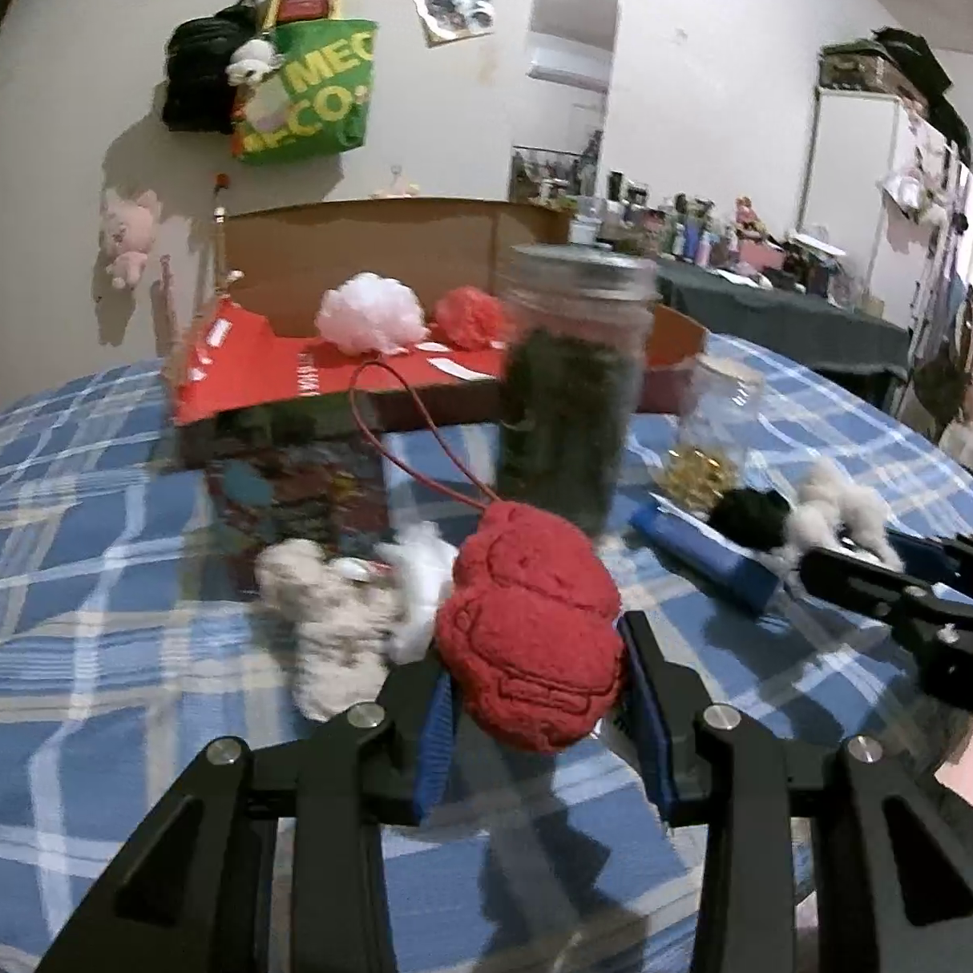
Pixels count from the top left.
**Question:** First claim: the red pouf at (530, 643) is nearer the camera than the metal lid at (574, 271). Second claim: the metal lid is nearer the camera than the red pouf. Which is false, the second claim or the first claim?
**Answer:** The second claim.

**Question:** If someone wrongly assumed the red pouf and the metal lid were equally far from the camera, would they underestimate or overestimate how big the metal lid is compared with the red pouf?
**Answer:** Underestimate.

